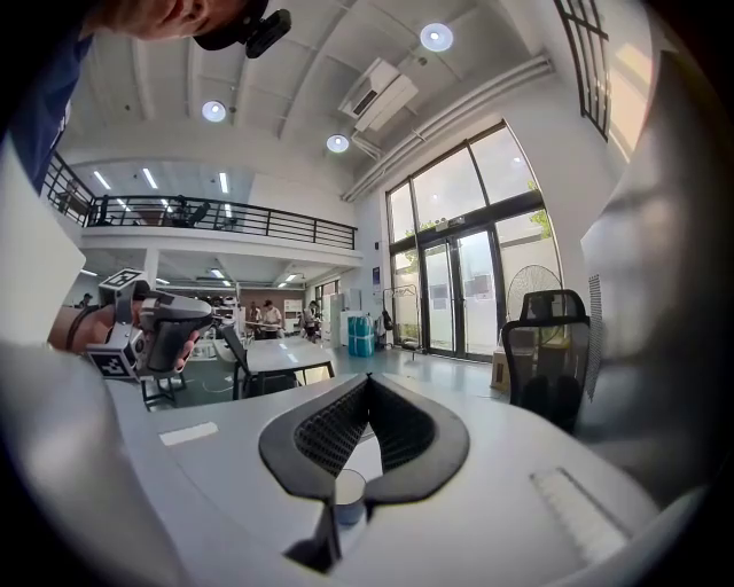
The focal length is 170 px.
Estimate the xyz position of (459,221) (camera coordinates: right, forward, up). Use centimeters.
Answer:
(172.7, 294.8, 131.5)

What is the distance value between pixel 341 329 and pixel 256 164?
542.7cm

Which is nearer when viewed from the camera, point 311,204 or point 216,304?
point 216,304

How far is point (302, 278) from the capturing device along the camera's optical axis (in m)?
6.147

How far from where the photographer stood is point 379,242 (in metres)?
4.511

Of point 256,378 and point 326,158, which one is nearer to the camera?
point 256,378

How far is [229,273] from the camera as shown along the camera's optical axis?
4890mm

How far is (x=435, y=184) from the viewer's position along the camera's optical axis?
3424 mm

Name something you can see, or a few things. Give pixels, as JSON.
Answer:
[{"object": "cup", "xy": [348, 493]}]

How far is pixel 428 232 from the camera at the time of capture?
3529 mm

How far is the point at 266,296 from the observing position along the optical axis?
6264 mm

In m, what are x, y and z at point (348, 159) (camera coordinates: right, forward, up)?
(-0.665, 4.801, 4.245)

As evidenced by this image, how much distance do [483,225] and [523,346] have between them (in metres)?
2.727

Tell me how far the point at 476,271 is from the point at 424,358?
1949mm

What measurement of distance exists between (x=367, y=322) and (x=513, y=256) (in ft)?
9.872

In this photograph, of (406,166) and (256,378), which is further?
(406,166)

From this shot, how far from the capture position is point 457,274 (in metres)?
3.060

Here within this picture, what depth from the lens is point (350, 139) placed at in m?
3.711
